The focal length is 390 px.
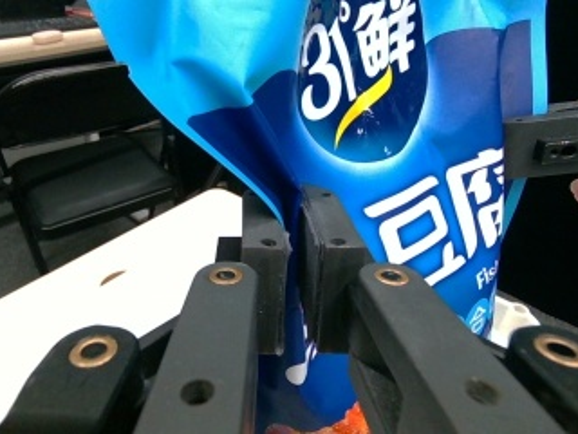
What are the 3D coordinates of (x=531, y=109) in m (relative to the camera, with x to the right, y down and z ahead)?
(0.097, -0.043, 0.164)

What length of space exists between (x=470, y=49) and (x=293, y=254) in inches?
3.91

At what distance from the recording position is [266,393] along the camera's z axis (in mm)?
99

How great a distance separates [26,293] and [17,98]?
0.48 metres

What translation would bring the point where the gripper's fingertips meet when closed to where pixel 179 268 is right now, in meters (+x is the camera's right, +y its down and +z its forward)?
(-0.136, 0.061, 0.361)

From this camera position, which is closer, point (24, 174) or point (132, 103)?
point (132, 103)

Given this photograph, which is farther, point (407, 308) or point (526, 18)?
point (526, 18)

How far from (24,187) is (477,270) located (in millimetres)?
1166

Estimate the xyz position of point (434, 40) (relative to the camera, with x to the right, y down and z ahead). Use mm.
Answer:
(47, -57, 130)

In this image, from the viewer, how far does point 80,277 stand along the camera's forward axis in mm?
472

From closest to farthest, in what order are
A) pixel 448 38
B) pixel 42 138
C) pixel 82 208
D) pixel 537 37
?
pixel 448 38
pixel 537 37
pixel 42 138
pixel 82 208

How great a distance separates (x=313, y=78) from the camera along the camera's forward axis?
0.335 ft

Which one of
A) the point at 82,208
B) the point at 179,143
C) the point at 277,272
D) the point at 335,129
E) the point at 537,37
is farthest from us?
the point at 179,143

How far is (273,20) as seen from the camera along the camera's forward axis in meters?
0.09

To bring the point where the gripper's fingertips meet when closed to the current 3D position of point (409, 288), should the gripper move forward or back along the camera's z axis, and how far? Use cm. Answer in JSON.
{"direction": "back", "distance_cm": 3.9}

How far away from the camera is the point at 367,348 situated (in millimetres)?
75

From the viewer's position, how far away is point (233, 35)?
0.08 m

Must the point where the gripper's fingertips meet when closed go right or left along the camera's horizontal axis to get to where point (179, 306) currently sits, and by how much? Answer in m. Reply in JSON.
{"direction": "left", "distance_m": 0.122}

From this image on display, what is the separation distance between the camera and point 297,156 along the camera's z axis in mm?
103

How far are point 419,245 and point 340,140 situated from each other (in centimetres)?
5.8

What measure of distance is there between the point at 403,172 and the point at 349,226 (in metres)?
0.06

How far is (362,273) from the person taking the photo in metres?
0.08

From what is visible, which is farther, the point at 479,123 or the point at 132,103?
the point at 132,103

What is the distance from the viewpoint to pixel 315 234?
0.278 feet

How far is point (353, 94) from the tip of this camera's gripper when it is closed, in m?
0.04

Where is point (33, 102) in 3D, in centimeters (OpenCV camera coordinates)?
(-51.4, -23.1, 74.7)

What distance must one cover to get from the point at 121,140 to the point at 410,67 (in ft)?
4.27
